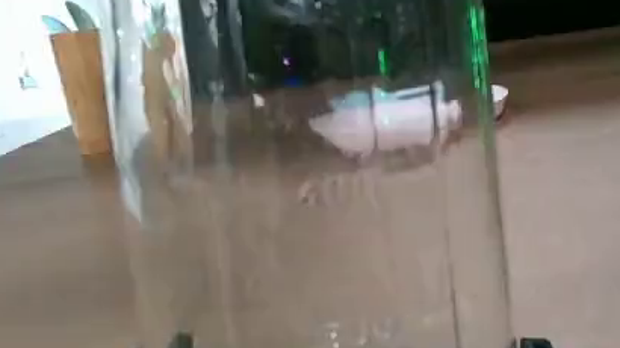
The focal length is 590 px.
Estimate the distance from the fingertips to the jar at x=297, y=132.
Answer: The separation between the fingertips and the jar at x=297, y=132 measures 2.7in.
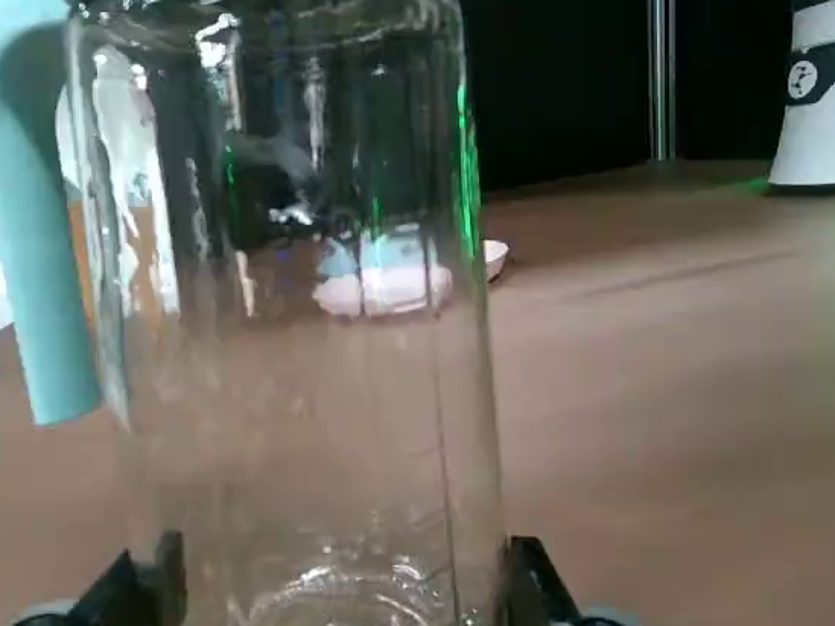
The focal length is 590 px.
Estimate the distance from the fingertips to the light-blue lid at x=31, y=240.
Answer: The separation between the fingertips and the light-blue lid at x=31, y=240 measures 4.6in.
